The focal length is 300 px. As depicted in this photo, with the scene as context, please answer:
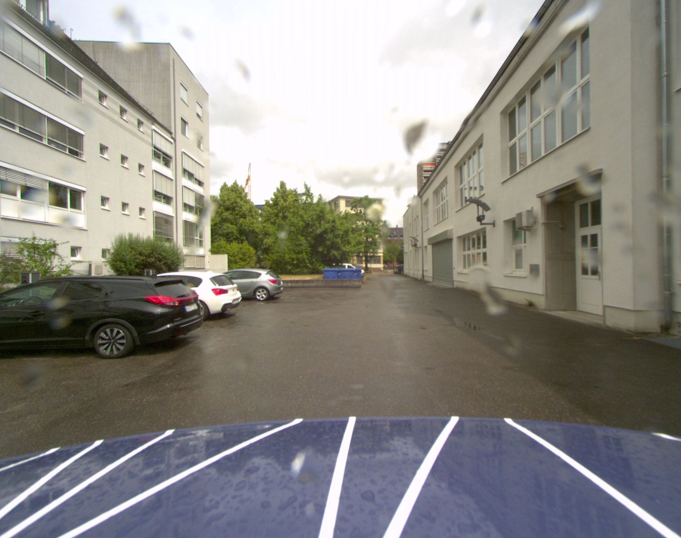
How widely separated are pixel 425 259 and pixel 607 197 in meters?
23.0

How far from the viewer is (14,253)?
13558 millimetres

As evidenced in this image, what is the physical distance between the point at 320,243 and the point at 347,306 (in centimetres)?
1619

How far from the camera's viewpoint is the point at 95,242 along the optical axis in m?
17.7

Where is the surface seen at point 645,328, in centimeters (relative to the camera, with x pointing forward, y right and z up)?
(573, 604, -116)

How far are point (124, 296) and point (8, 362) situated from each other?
2.64m

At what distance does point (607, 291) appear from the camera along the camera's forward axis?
6.39 metres

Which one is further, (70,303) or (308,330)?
(308,330)

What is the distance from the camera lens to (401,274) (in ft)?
150

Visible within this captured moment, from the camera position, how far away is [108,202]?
18.8m

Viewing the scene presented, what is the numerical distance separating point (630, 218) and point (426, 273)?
22.8m

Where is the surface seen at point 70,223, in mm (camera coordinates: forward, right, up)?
(16309, -13867, 2369)

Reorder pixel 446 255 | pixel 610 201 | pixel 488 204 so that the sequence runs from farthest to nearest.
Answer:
pixel 446 255 → pixel 488 204 → pixel 610 201

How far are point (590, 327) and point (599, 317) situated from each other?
0.35 m

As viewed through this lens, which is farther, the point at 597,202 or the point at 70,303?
the point at 597,202

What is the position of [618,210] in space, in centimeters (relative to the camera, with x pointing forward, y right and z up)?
(607, 584, 122)

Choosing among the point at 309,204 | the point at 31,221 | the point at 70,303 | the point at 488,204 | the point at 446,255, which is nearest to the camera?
the point at 70,303

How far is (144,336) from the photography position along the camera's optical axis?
554cm

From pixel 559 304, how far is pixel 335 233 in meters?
21.2

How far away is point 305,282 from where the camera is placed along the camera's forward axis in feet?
63.6

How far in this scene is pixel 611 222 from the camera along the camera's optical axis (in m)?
6.27

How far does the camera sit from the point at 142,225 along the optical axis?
2183 centimetres

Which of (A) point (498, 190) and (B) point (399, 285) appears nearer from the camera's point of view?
(A) point (498, 190)
